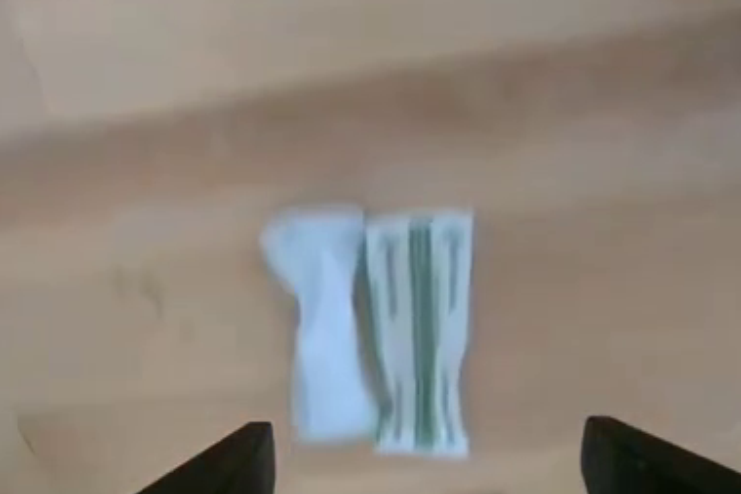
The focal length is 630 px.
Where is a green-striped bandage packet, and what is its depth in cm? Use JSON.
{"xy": [420, 245], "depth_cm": 19.0}
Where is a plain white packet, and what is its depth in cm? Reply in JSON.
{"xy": [314, 237], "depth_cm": 18.8}
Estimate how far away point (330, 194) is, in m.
0.183
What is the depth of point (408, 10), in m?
0.159
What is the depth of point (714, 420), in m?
0.223
